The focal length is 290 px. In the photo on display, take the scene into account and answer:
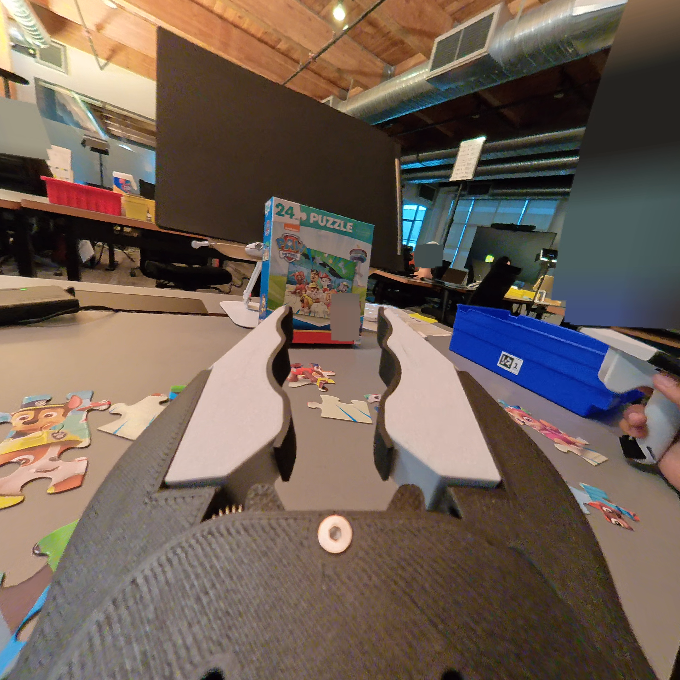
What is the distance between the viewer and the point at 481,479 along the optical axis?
0.063 m

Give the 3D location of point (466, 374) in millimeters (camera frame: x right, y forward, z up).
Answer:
(41, 93, -11)

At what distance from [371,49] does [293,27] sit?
110.0cm

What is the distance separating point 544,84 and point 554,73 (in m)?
0.217

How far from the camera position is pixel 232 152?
1.450 feet

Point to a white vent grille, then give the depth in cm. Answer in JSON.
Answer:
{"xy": [462, 40], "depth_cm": 254.9}

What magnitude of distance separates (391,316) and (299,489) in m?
0.154

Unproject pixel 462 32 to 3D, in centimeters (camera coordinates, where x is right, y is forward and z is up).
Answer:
(109.1, 254.3, 274.2)

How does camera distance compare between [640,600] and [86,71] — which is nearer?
[640,600]

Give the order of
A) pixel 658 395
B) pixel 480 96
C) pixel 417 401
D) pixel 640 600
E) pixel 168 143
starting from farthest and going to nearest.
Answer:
pixel 480 96 → pixel 168 143 → pixel 658 395 → pixel 640 600 → pixel 417 401

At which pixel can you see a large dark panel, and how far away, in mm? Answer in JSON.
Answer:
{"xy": [265, 158], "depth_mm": 470}

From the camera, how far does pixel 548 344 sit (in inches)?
18.60

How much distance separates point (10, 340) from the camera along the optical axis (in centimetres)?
31.0

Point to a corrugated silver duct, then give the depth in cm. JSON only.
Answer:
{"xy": [533, 40], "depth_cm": 220.9}

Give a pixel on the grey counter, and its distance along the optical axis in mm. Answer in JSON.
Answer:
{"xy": [110, 353], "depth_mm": 331}

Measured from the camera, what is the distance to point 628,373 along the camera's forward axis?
0.312m

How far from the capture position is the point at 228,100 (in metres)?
0.442

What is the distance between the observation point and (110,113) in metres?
4.977

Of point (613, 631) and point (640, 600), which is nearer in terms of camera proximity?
point (613, 631)

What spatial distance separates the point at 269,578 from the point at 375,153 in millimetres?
704

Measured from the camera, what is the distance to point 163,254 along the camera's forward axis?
2.025 m
